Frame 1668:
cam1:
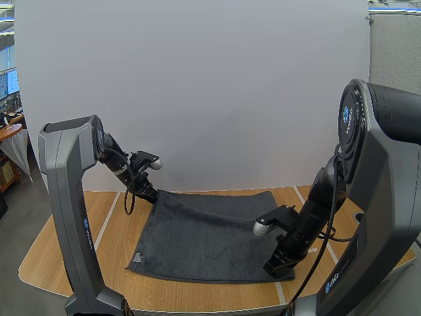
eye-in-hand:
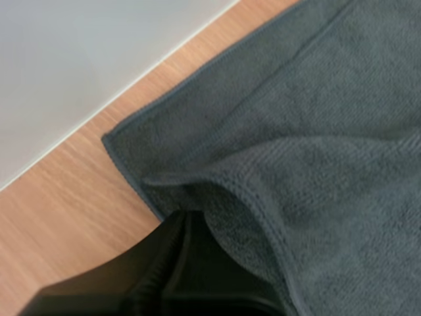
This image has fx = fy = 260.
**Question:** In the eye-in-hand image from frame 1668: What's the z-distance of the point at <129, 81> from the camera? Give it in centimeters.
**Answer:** Depth: 15.0 cm.

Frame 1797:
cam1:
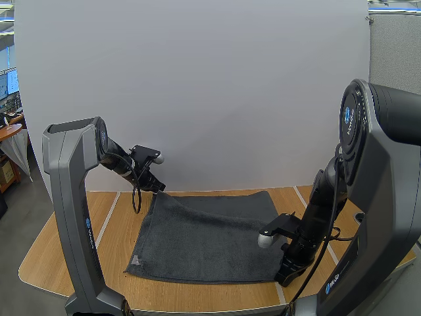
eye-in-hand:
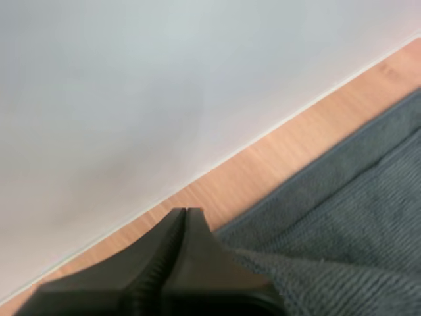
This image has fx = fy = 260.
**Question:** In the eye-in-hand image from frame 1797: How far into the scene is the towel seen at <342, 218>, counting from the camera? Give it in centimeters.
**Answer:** Somewhere near 14.2 cm.

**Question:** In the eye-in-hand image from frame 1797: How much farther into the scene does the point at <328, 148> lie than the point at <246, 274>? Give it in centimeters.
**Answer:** By about 10.4 cm.

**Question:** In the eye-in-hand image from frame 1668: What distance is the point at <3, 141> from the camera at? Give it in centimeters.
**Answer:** Estimated at 11.8 cm.

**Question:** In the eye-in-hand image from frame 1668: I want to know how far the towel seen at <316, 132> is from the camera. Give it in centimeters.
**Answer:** The towel seen at <316, 132> sits about 16.4 cm away.

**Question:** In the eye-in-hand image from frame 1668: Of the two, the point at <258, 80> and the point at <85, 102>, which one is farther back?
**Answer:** I think the point at <258, 80>.

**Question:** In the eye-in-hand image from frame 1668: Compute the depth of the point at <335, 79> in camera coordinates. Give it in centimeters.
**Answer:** About 17.7 cm from the camera.

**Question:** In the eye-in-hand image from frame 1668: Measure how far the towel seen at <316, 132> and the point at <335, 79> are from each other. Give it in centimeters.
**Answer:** Straight line: 4.4 cm.

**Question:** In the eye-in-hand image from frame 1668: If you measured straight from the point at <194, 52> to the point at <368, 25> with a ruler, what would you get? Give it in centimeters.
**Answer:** Roughly 13.0 cm in a straight line.

